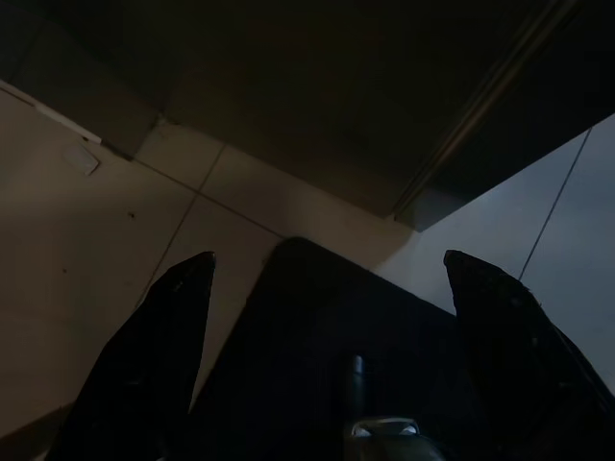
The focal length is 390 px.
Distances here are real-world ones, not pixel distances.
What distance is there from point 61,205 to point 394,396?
758mm

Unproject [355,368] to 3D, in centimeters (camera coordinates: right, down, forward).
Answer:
(7.9, 23.8, 66.5)

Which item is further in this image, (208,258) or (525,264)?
(525,264)

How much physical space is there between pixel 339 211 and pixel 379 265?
0.405 ft

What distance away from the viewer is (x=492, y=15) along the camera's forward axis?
19.4cm

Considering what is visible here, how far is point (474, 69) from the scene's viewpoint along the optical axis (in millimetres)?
237

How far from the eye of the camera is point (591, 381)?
2.62 inches

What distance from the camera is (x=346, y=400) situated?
659 millimetres

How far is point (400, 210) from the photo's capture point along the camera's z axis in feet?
1.991

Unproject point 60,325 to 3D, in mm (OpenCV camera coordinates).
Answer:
(-505, 193, 775)

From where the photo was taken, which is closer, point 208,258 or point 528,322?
point 528,322

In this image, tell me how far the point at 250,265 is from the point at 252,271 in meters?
0.012

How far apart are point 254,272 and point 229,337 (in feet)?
0.415

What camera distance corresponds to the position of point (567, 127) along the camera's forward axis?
247mm

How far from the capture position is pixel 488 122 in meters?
0.281

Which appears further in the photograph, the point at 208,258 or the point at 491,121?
the point at 491,121

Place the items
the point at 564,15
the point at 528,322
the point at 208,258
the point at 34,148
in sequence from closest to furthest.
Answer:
the point at 528,322 → the point at 208,258 → the point at 564,15 → the point at 34,148

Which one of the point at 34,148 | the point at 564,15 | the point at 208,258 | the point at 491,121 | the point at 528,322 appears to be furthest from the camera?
the point at 34,148

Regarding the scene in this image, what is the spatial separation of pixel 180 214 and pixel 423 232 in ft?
1.530

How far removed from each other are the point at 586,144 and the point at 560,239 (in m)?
0.189

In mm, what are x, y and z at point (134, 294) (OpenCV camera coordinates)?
(-341, 125, 748)

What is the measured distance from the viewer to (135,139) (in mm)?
770

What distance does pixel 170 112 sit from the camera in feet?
2.398
